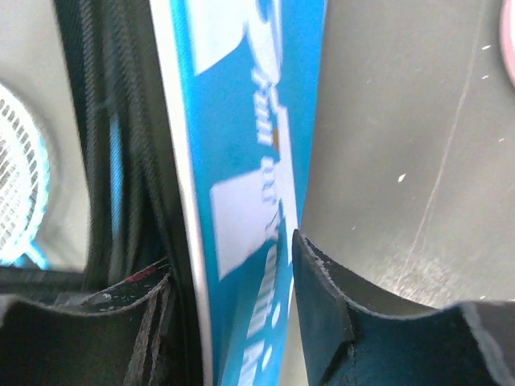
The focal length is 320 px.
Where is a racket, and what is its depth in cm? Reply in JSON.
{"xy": [24, 154], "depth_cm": 32.4}
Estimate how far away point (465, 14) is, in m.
0.222
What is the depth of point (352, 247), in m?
0.246
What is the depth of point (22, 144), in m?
0.325
